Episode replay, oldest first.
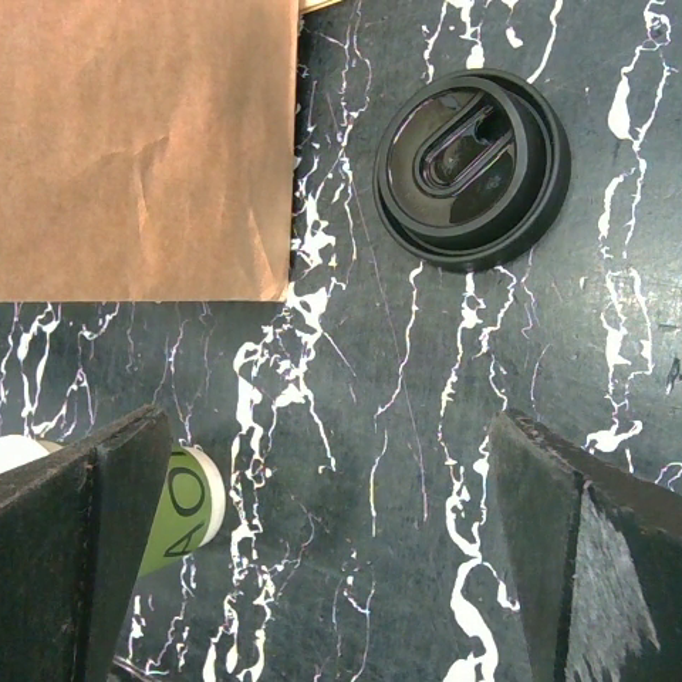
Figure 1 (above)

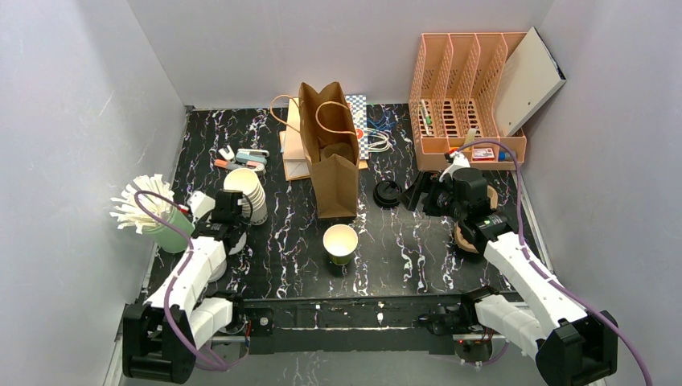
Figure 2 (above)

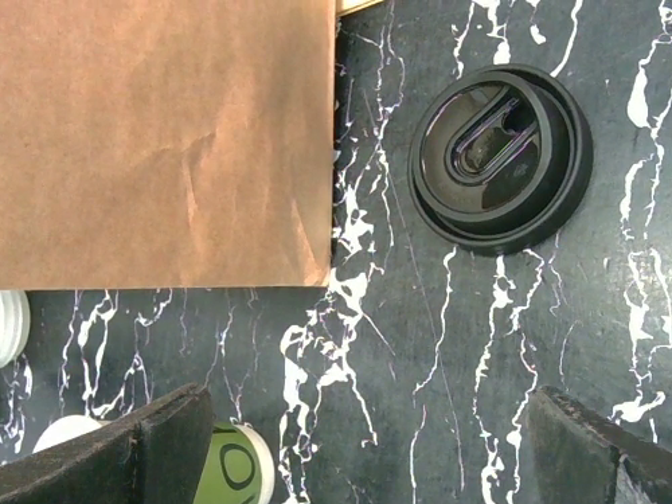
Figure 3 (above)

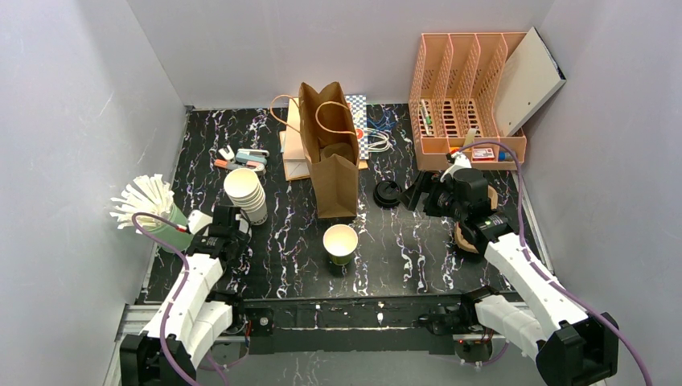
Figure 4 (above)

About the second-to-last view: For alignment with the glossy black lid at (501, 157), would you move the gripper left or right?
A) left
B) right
B
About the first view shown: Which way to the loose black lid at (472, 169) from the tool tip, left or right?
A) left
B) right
B
